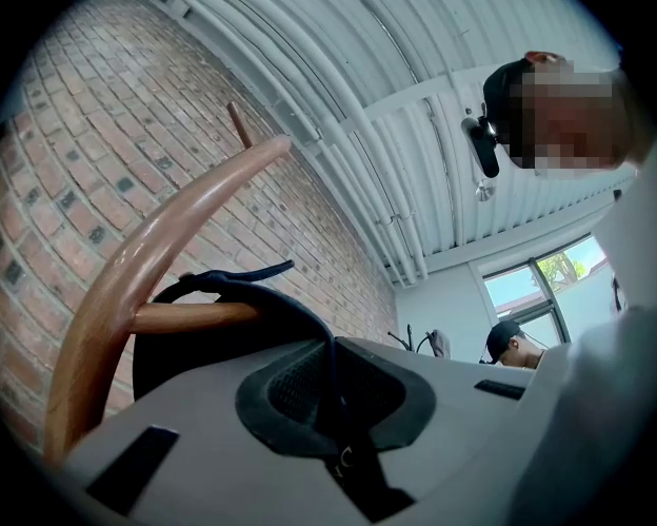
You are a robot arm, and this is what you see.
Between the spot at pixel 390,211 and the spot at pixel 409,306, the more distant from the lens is the spot at pixel 409,306.
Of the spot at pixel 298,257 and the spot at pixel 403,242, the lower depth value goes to the spot at pixel 298,257.
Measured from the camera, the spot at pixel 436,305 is 1.76 meters away.
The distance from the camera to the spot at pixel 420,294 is 1.95 meters.
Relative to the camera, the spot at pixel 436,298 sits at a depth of 1.80 meters.
